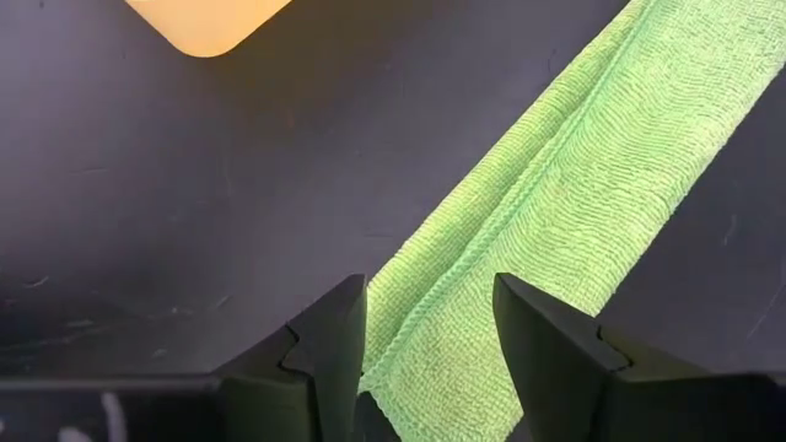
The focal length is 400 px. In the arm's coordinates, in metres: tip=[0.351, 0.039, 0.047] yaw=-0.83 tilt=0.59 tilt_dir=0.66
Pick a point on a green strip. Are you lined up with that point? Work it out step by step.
Green strip: at (405, 367)
Spot straight below the gripper: (414, 303)
Error right in the image ≈ -0.004 m
Error up in the image ≈ -0.025 m
Image right, in the arm's axes = (cos(yaw), sin(yaw)) = (cos(-0.83), sin(-0.83)) = (0.675, -0.738)
Image up, in the arm's axes = (-sin(yaw), cos(yaw)) = (0.738, 0.675)
Move = error right · image right + error up · image up = -0.004 · (0.675, -0.738) + (-0.025) · (0.738, 0.675) = (-0.021, -0.014) m
Goal = tip + move = (0.351, 0.039) + (-0.021, -0.014) = (0.330, 0.025) m
Length of the move = √((-0.021)² + (-0.014)²) = 0.025 m
Lined up (within 0.02 m)? 0.025 ≥ 0.02, so no
